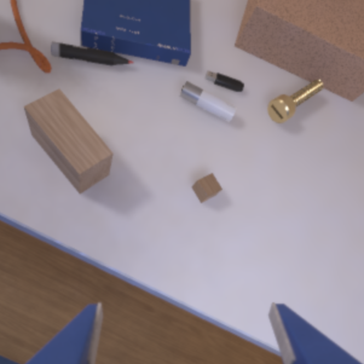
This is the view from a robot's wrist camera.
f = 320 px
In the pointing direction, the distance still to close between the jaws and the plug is thirty-three centimetres.
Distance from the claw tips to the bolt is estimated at thirty-three centimetres.
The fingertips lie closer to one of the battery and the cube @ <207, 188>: the cube.
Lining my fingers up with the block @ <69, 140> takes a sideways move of nine centimetres left.
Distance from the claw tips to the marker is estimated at thirty-two centimetres.
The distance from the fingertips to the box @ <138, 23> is thirty-six centimetres.
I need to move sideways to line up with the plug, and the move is seven centimetres right.
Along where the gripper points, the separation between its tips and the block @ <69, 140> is nineteen centimetres.
